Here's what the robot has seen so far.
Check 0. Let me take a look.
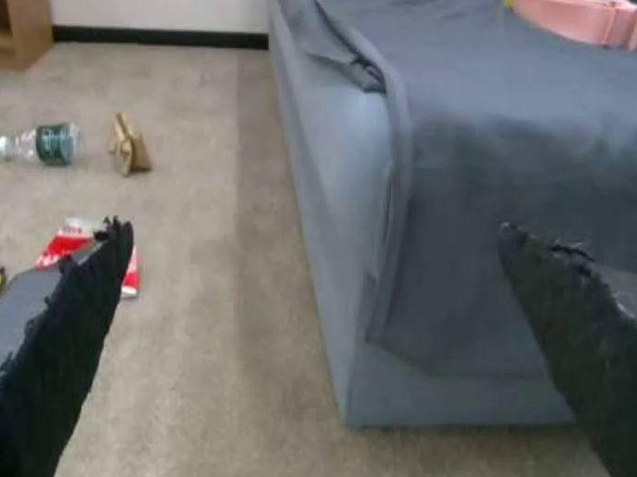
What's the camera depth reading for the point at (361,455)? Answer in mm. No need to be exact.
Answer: ~522 millimetres
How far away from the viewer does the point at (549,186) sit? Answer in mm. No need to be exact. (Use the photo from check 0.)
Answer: ~378 millimetres
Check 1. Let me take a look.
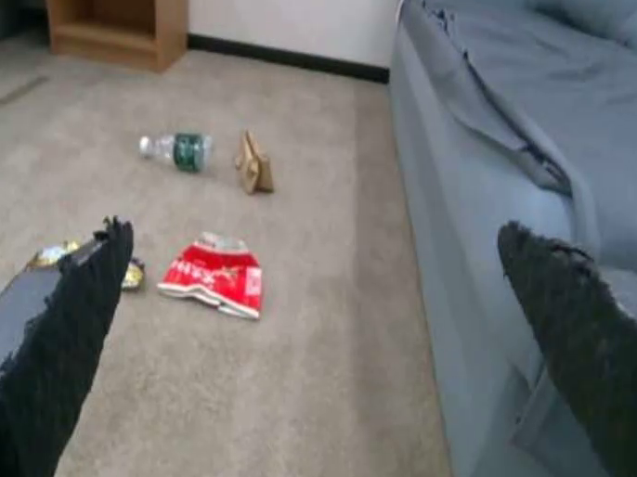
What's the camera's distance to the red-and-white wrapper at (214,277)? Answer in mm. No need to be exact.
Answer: ~737 millimetres
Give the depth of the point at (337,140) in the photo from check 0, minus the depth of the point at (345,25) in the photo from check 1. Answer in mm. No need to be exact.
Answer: -1328 millimetres
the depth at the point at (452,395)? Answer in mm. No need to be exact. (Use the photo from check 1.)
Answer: ~592 millimetres
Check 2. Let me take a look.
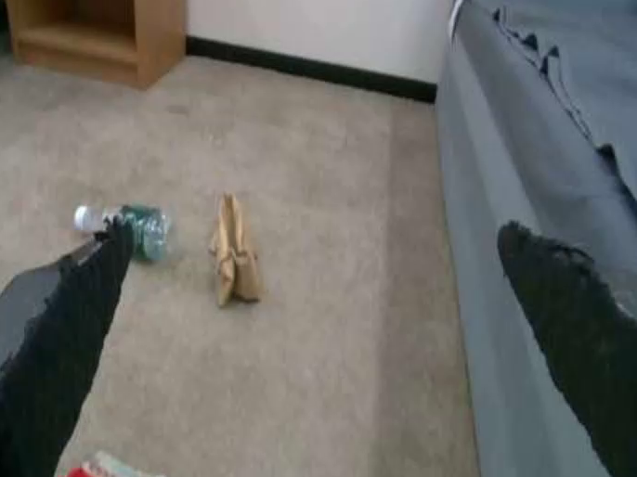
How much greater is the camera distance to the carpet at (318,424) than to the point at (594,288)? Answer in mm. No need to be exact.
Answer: ~460 millimetres
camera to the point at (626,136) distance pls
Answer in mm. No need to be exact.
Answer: ~397 millimetres
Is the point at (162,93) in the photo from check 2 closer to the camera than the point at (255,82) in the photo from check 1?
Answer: yes
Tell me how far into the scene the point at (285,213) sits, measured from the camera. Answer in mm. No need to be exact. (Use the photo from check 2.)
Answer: ~883 millimetres
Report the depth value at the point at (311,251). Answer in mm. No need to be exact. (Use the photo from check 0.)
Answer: ~716 millimetres
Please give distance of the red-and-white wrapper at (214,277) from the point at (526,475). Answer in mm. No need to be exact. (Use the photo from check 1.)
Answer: ~484 millimetres
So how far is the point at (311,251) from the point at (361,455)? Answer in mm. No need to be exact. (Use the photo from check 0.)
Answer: ~266 millimetres
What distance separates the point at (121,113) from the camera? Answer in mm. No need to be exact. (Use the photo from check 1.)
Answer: ~1224 millimetres
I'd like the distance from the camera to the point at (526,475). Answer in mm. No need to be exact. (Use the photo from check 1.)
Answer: ~476 millimetres
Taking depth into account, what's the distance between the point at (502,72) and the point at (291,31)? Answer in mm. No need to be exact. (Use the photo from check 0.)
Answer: ~398 millimetres
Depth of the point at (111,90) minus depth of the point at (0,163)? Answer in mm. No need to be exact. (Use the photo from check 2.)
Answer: ~331 millimetres
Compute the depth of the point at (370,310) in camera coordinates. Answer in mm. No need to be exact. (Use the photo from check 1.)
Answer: ~781 millimetres
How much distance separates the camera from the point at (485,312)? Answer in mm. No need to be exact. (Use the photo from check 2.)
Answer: ~559 millimetres
